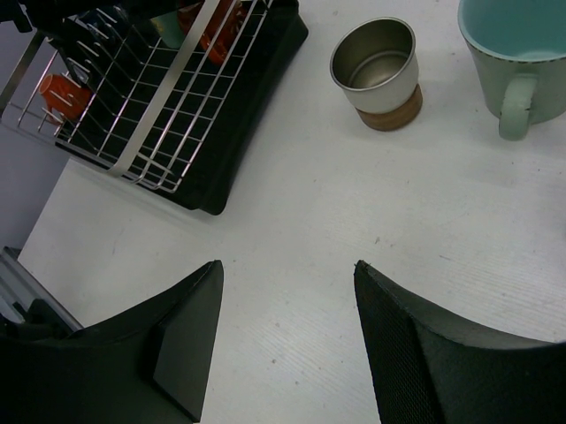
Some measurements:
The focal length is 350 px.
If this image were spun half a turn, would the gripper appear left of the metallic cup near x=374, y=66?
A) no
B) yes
A) no
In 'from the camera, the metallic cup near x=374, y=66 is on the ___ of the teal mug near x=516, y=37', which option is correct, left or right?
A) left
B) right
A) left
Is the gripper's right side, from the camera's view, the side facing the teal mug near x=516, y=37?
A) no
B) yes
B) yes
